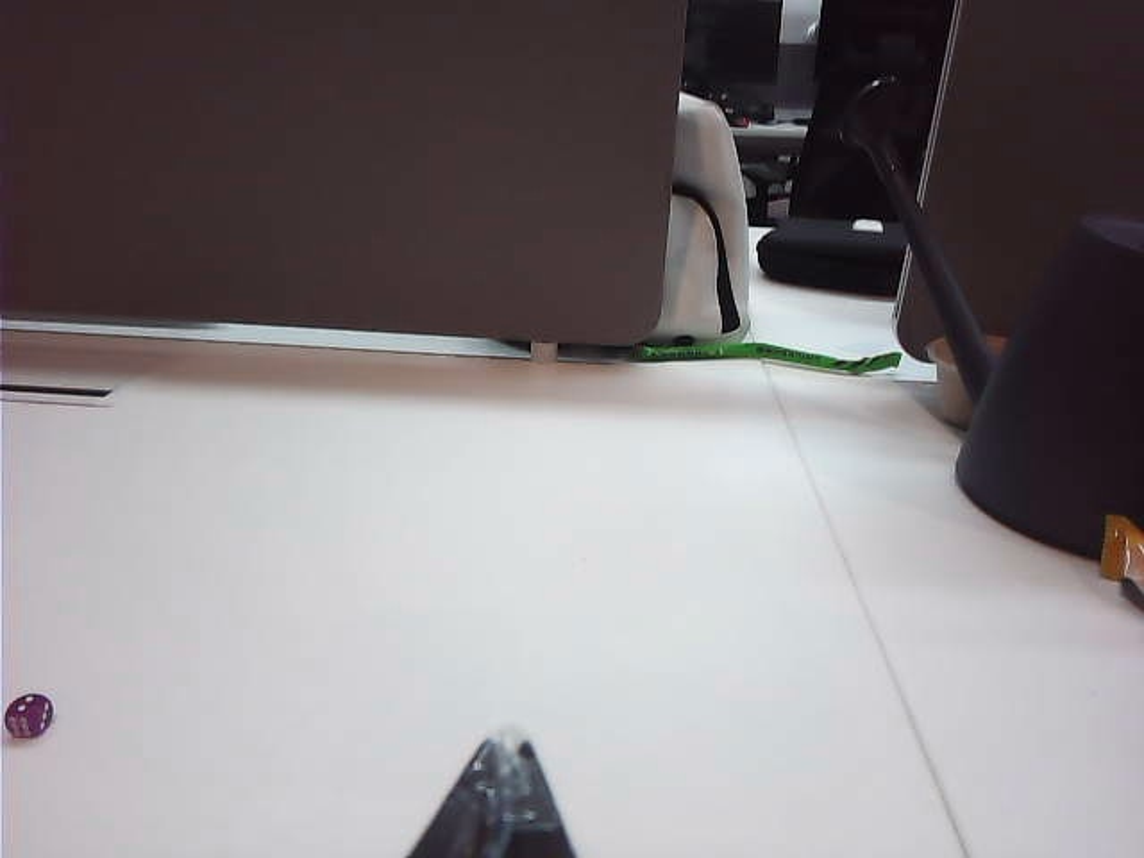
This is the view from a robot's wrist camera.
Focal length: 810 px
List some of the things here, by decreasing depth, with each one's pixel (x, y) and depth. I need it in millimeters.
black monitor: [730, 43]; 3501 mm
black case: [824, 254]; 998 mm
green lanyard: [708, 351]; 750 mm
beige cup: [955, 404]; 630 mm
black watering can: [1053, 447]; 467 mm
purple dice: [29, 715]; 314 mm

